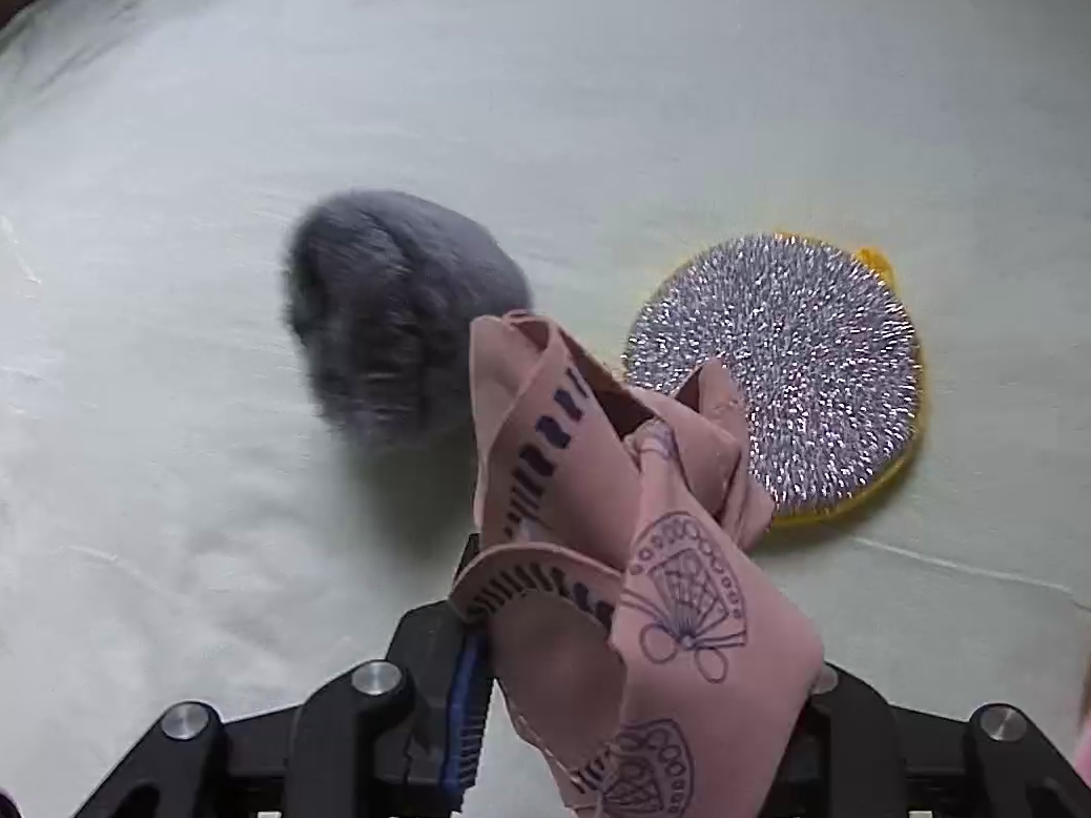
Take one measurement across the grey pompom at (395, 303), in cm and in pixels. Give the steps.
Actual size: about 7.4 cm
Endpoints: (337, 431), (440, 206)
Apparent size = sqrt((440 - 337)^2 + (431 - 206)^2) = 247 px
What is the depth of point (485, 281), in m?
0.186
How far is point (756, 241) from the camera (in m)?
0.206
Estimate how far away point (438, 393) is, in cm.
18.4
